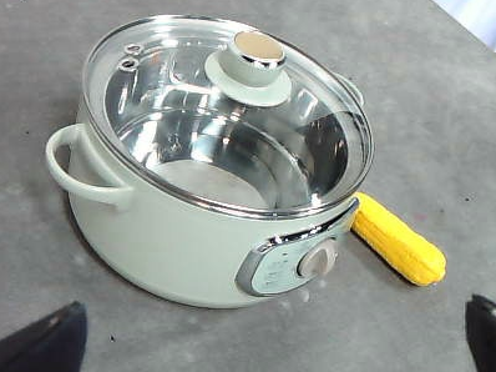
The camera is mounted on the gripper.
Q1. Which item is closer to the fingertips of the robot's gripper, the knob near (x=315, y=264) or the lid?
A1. The knob.

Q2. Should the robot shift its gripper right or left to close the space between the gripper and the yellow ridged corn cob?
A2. Right.

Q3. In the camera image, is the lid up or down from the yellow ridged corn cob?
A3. Up.

